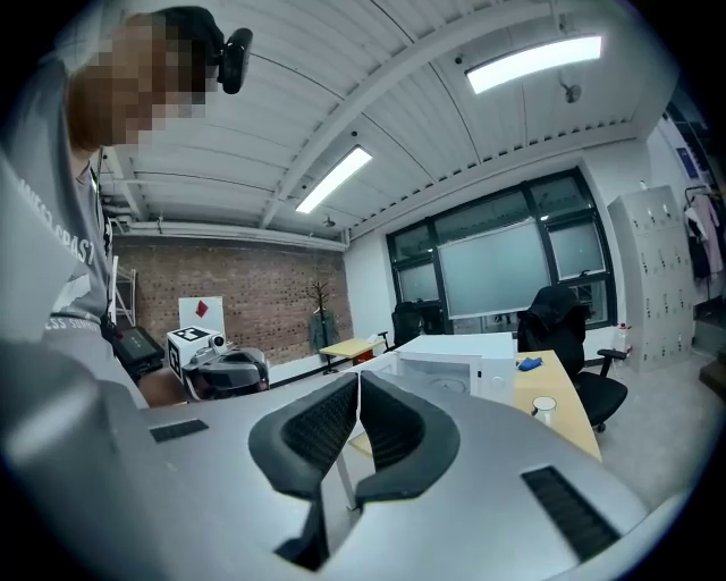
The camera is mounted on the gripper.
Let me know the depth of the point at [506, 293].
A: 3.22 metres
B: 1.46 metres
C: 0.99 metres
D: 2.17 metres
D
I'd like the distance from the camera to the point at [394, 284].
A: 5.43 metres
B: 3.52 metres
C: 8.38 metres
B
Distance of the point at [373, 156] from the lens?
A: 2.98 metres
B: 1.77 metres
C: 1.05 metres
B
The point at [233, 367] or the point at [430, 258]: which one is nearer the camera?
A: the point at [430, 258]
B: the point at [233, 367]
B
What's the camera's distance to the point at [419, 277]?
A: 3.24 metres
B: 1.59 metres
A
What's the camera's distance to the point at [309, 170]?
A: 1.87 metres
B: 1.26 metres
A
